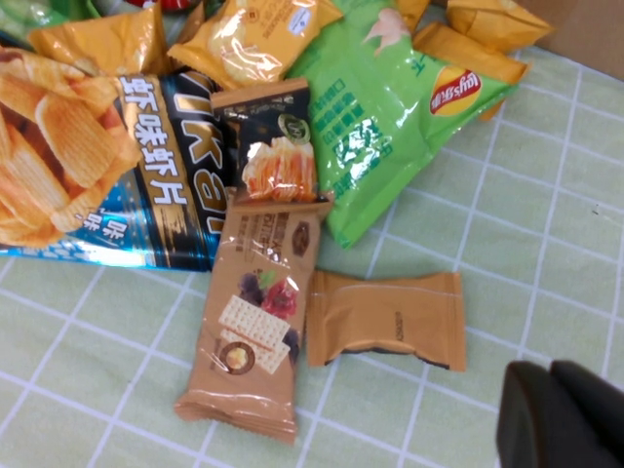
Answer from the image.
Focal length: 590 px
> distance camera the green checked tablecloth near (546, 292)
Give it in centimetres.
35 centimetres.
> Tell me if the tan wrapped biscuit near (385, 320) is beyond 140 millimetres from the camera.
Yes.
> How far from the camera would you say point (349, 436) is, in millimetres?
300 millimetres.
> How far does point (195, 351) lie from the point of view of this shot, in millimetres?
311 millimetres.
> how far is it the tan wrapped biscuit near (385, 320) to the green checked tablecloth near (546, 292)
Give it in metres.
0.11 metres.
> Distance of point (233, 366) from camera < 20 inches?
Yes.
